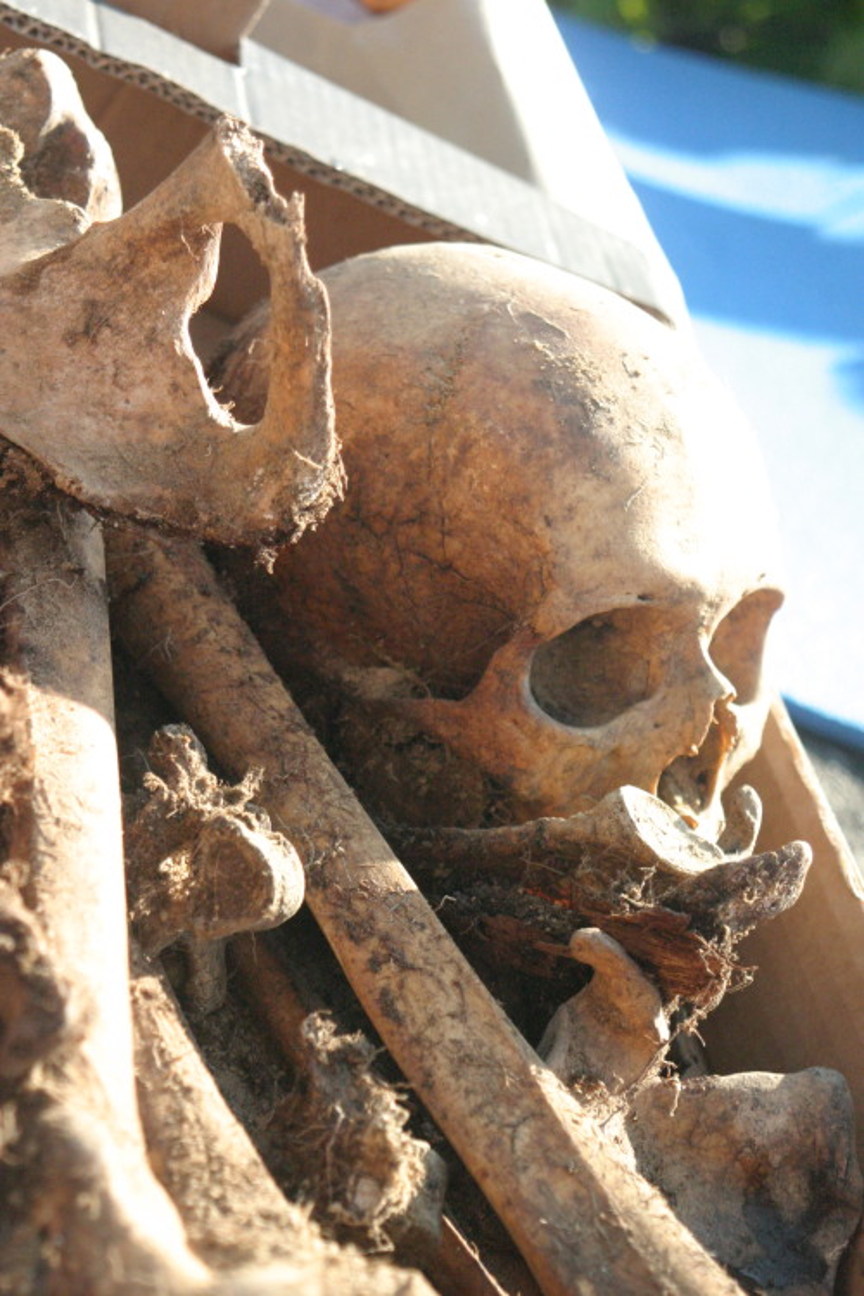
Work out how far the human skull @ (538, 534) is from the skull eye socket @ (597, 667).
Straight-line distance, the human skull @ (538, 534) to the skull eye socket @ (597, 667): 0.049 m.

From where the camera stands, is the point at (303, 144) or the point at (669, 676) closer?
Looking at the point at (303, 144) and the point at (669, 676), the camera sits closer to the point at (669, 676).

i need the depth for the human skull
In this image, the depth of the human skull is roughly 0.558 m.

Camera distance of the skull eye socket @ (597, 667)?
The distance between the lens and the skull eye socket @ (597, 667) is 0.589 m.

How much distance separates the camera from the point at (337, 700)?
The distance between the lens and the point at (337, 700) is 0.591 m.

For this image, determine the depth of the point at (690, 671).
From the viewpoint of this photo, the point at (690, 671) is 0.576 m away.

